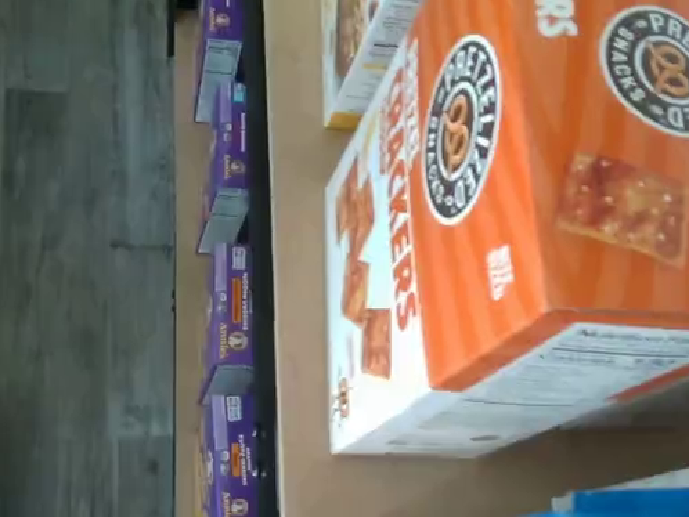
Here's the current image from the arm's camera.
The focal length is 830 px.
[INFO] proximity winner the point at (75, 31) vs the point at (284, 333): The point at (284, 333)
[INFO] the point at (82, 275)–the point at (75, 31) distance: 15.4 inches
[INFO] more distant: the point at (237, 201) or the point at (82, 275): The point at (82, 275)
[INFO] nearest to cam (the point at (447, 96)|the point at (201, 126)): The point at (447, 96)
[INFO] camera depth of the point at (170, 368): 43.1 inches
[INFO] direct distance the point at (201, 126)–the point at (170, 368): 13.4 inches
[INFO] d(the point at (447, 96), the point at (284, 333)): 6.7 inches
